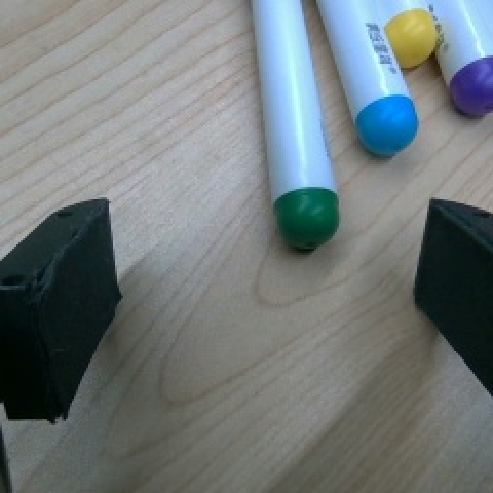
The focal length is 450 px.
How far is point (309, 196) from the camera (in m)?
0.097
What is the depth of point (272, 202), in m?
0.103
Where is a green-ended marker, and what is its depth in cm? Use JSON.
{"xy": [307, 216], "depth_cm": 9.7}
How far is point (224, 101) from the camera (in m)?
0.127
